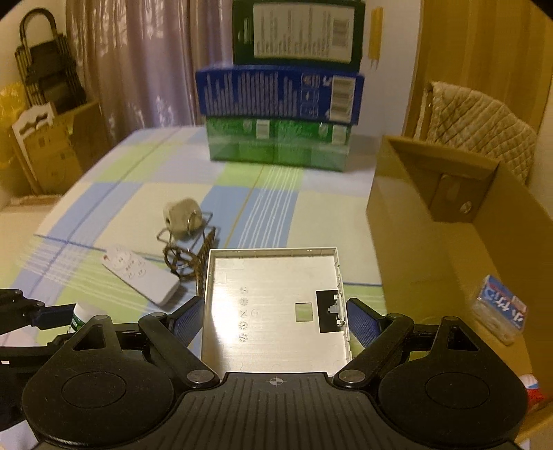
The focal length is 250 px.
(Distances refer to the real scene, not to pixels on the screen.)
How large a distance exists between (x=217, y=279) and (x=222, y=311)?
20 millimetres

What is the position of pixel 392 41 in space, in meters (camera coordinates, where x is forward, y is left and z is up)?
(0.555, -0.354, 0.601)

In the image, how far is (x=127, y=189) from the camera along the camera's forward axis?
430 mm

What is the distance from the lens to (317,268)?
156 millimetres

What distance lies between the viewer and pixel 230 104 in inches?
15.60

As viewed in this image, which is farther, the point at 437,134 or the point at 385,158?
the point at 437,134

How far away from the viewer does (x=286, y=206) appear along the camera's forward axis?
386mm

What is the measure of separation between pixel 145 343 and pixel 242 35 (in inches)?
16.59

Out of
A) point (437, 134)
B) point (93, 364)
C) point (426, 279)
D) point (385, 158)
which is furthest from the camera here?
point (437, 134)

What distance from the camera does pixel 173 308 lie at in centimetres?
26.3

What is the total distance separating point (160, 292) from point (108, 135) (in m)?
1.831

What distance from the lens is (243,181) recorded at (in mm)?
434

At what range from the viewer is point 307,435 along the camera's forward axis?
39mm

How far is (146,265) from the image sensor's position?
284 mm

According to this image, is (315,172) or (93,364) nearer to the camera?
(93,364)

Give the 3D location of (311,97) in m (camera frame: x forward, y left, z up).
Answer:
(0.366, -0.057, 0.226)

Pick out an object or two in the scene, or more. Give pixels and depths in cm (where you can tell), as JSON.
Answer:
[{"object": "cardboard box", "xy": [449, 242]}, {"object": "shallow white tray", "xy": [272, 297], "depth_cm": 14.5}]

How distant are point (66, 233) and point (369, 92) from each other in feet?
3.499
